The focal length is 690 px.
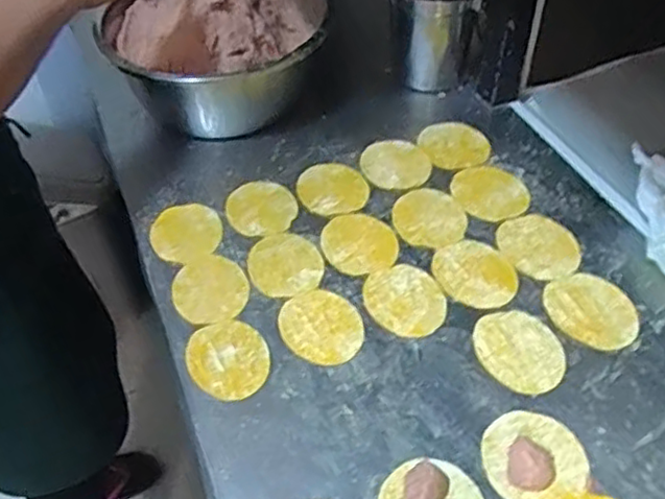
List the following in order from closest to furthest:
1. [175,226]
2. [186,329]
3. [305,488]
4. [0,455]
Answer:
1. [305,488]
2. [186,329]
3. [175,226]
4. [0,455]

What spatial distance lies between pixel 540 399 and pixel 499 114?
0.395m

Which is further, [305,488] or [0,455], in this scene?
[0,455]

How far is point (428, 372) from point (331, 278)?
0.136m

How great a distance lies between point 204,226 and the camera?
0.736 metres

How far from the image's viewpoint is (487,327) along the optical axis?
64.4 cm

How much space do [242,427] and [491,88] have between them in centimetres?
50.6

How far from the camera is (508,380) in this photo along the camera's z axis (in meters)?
0.610

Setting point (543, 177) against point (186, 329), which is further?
point (543, 177)

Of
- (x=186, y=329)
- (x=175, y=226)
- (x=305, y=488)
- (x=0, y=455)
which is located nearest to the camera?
(x=305, y=488)

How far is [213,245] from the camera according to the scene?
71.4 cm

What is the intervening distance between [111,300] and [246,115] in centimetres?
81.7

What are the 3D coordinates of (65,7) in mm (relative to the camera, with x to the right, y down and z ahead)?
(-238, -216, 596)

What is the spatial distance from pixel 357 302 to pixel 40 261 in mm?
378

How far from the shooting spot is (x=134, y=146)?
0.868 meters

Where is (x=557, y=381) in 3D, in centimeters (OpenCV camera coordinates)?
(19.1, 11.2, 60.7)

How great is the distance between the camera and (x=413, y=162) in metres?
0.793

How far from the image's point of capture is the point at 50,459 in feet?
2.746

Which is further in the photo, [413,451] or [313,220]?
[313,220]

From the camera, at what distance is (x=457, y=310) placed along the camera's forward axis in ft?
2.159

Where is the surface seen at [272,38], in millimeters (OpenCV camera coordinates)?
(-72, -255, 823)

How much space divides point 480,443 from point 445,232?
23.4 cm

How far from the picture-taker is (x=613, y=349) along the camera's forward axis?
0.630 metres
